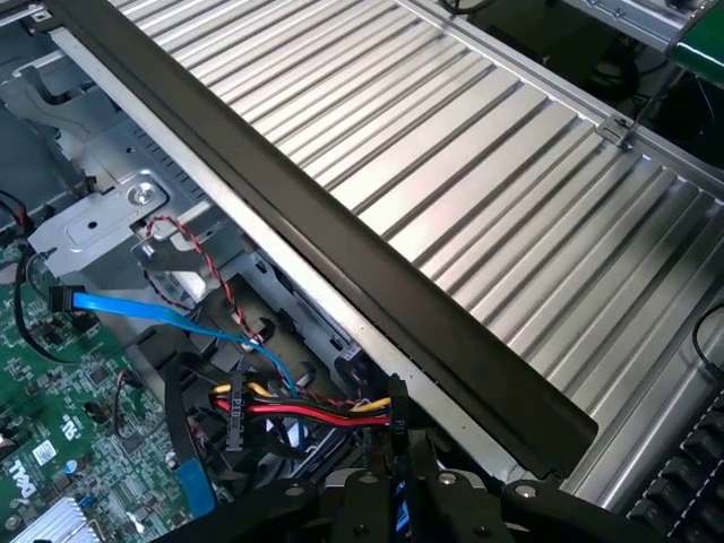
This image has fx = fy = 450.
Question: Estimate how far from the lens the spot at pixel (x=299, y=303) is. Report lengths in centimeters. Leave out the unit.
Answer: 27

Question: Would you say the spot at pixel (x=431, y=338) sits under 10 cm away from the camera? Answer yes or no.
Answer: no

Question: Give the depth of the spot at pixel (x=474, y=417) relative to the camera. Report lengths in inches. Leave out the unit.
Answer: 7

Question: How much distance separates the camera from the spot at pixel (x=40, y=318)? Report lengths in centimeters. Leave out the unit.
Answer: 35

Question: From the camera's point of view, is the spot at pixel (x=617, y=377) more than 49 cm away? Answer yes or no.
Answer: no

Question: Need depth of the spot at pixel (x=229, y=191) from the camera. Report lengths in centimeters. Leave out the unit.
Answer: 22

